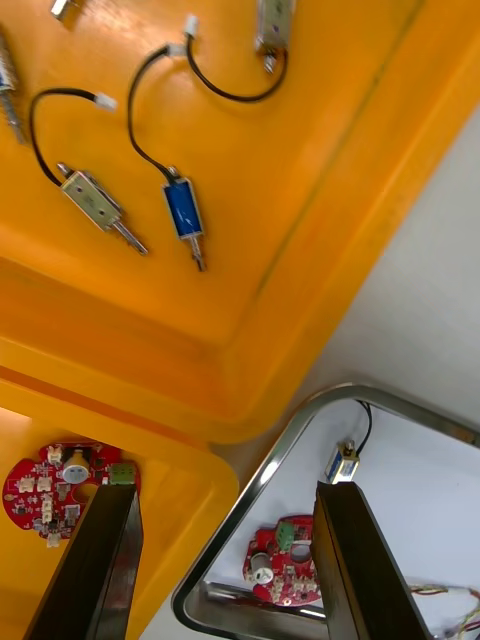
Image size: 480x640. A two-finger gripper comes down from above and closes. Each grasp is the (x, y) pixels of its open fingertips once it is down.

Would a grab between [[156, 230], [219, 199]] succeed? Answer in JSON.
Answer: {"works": true}

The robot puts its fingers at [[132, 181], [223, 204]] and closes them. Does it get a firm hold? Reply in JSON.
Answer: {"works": true}

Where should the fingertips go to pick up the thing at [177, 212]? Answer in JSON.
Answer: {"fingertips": [[151, 224], [218, 193]]}

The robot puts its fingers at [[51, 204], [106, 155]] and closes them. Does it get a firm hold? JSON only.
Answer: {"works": true}

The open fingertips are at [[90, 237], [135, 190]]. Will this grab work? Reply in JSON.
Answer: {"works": true}

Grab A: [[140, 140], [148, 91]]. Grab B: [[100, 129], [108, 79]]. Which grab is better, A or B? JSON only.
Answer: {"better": "B", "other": "slips"}

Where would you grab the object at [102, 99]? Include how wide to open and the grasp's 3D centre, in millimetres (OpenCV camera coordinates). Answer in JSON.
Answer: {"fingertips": [[82, 125], [91, 67]], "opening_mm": 26, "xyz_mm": [-69, -102, 186]}

